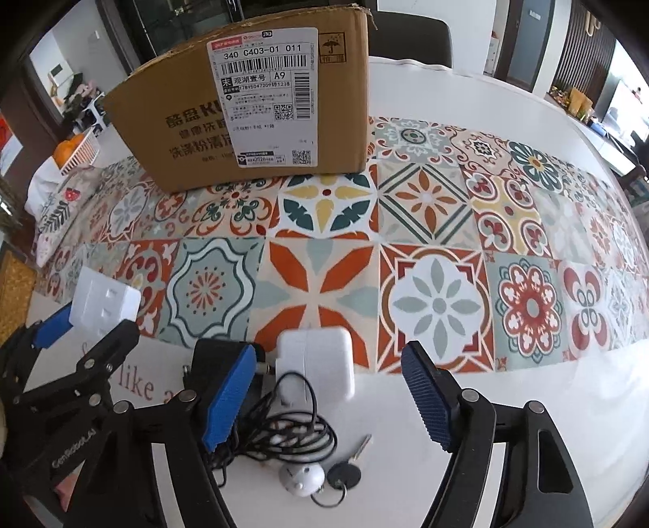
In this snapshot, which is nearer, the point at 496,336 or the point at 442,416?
the point at 442,416

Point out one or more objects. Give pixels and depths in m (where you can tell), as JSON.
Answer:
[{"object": "key", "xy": [357, 451], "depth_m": 0.134}, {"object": "black adapter", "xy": [211, 358], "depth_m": 0.139}, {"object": "white charger", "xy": [319, 366], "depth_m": 0.131}, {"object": "tangled black cable", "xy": [284, 435]}]

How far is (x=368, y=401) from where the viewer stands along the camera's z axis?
148 mm

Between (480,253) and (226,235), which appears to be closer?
(480,253)

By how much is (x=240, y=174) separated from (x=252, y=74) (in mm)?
107

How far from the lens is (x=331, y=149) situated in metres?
0.191

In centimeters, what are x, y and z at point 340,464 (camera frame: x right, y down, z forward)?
(0.8, 11.8, 12.9)

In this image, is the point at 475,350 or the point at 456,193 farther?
the point at 456,193

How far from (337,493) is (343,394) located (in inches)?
3.15

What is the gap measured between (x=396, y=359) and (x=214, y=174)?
0.232m

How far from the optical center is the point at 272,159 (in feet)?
0.661

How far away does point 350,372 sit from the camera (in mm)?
131

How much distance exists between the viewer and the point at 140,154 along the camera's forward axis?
176 mm

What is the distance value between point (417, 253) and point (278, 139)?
0.146 meters

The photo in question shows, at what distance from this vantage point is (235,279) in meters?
0.191

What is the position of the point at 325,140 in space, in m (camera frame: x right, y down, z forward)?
(-0.002, -0.113, 0.182)

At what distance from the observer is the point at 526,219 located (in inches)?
7.45

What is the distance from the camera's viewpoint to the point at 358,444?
0.448ft
